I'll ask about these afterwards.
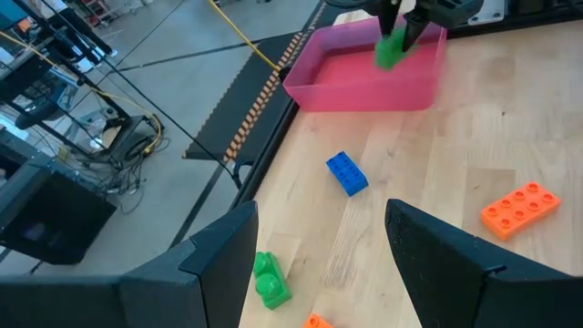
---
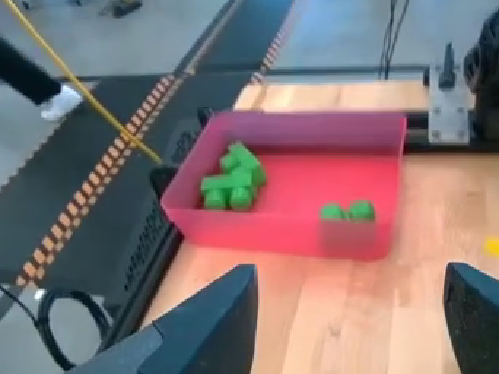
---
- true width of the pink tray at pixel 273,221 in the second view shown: 0.26 metres
